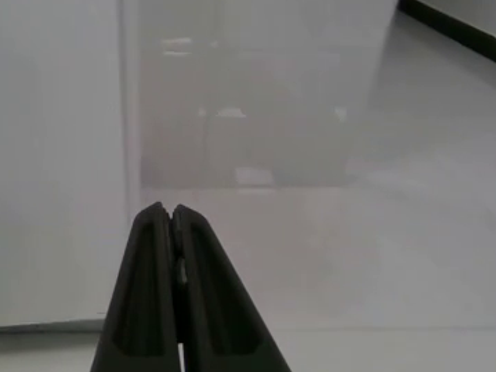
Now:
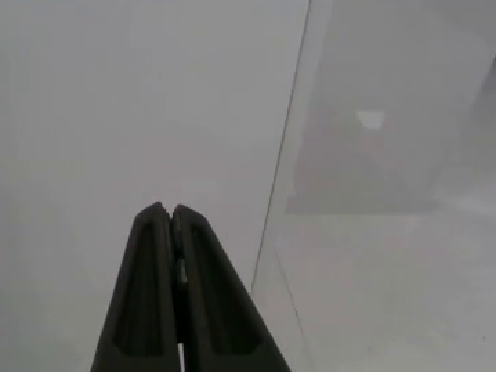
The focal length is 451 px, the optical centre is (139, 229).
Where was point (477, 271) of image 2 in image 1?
[381, 235]
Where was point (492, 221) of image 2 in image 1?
[403, 192]
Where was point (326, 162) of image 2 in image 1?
[254, 139]
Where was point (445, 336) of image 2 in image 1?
[343, 290]
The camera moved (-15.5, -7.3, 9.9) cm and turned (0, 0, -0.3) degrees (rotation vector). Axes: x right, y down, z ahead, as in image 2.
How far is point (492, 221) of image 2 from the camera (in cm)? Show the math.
Match in image 1: (403, 192)
Lens distortion: too large to triangulate
Depth by eye: about 105.7 cm
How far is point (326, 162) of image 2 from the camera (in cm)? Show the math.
Match in image 1: (254, 139)
Lens distortion: small
Without the rotation = (254, 139) rotated by (0, 0, 0.3) degrees = (254, 140)
Disparity in x = 254 - 326 = -72 px
Pixels from centre = 254 - 139 = 115 px
Depth = (focal length * move right - pixels from centre * move ahead) / disparity = (451 * (-15.5) - 115 * 9.9) / (-72) = (-6990.5 - 1138.5) / (-72) = -8129 / (-72) = 112.9 cm
